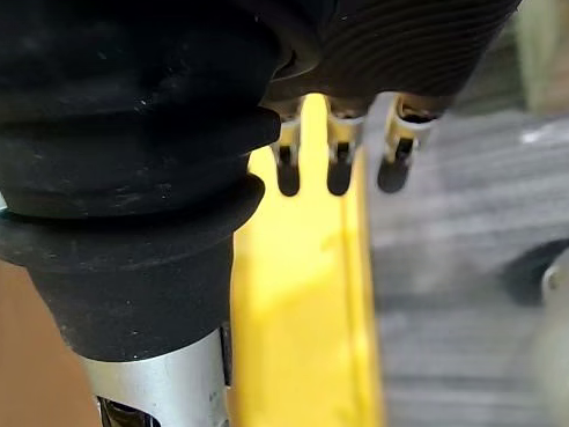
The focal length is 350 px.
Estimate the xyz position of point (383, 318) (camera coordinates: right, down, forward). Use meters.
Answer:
(0.169, 0.179, 0.582)

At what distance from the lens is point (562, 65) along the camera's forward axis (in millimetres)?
446

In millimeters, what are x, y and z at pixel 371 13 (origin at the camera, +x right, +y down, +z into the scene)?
(18, -40, 73)

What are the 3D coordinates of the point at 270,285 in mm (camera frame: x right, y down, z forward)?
(-19, 97, 469)

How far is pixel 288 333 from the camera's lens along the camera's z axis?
452mm

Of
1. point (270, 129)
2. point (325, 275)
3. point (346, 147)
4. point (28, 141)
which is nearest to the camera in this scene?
point (28, 141)

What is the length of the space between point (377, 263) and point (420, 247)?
0.075 metres

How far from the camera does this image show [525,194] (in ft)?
1.709

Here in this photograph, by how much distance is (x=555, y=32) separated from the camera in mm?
401

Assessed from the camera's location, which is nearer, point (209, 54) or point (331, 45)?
point (209, 54)

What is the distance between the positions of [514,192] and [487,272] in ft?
0.416

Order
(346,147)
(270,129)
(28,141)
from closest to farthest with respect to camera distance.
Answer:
1. (28,141)
2. (270,129)
3. (346,147)

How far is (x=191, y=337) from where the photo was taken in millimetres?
72

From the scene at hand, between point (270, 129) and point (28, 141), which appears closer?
point (28, 141)

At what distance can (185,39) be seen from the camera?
52 mm

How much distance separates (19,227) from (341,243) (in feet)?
1.331

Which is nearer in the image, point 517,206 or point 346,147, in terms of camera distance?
point 346,147

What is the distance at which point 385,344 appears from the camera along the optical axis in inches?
22.62

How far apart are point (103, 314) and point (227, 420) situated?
0.155ft

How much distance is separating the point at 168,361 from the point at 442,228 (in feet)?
1.858

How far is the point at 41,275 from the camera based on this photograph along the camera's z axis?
62 millimetres

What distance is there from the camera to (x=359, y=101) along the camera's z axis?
0.116 meters

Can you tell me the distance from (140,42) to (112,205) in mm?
24
